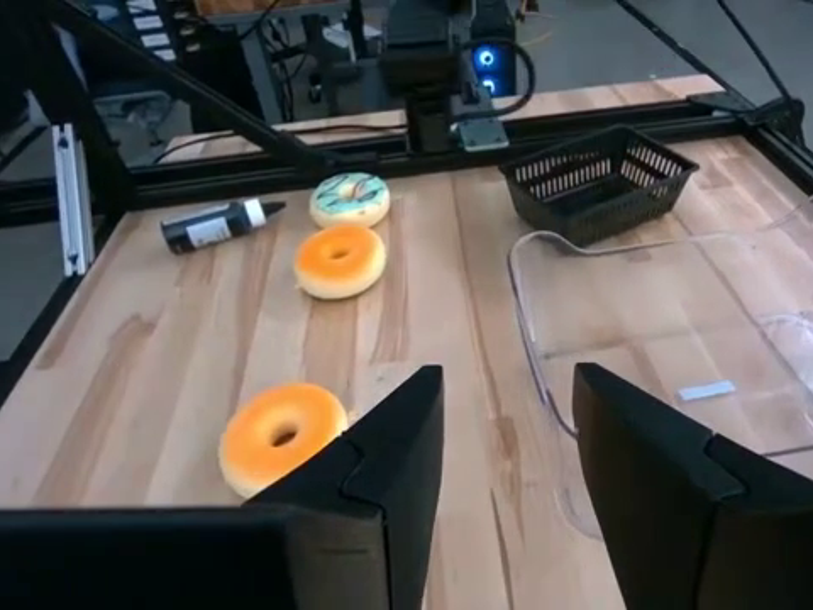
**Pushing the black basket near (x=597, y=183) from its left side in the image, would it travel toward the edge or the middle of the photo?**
the edge

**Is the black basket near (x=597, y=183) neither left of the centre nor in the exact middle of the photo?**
yes

